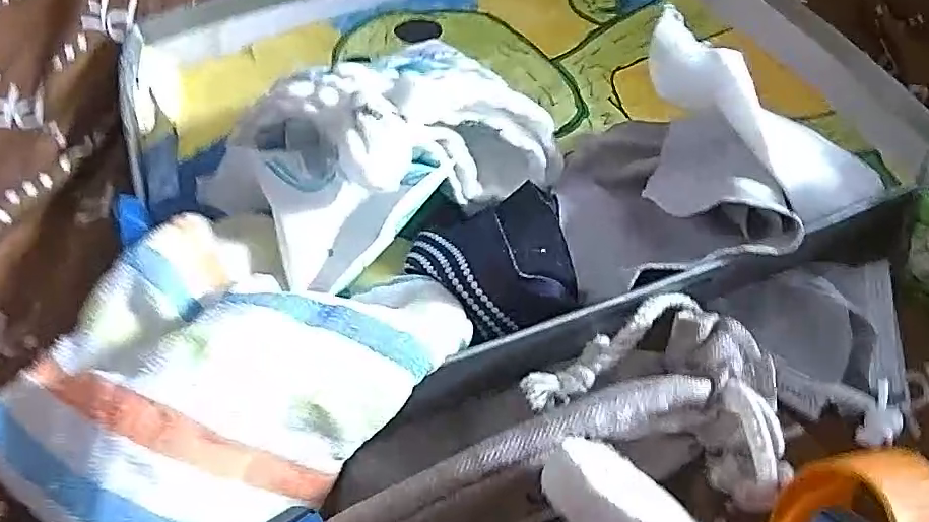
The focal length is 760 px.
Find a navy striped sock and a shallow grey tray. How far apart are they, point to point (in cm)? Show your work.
Navy striped sock: at (498, 262), depth ≈ 25.8 cm
Shallow grey tray: at (813, 34), depth ≈ 38.7 cm
Gap in the image plane ≈ 21.6 cm
Depth gap = 38.7 - 25.8 = 12.9 cm
Distance = √(gap in the image plane² + depth gap²) = √(21.6² + 12.9²) = 25.2 cm
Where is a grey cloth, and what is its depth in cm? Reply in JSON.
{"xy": [689, 199], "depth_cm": 27.9}
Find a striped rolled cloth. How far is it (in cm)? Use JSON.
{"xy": [203, 383], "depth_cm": 17.2}
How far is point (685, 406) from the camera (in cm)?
21.6
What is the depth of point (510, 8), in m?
0.399
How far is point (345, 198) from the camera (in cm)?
24.7
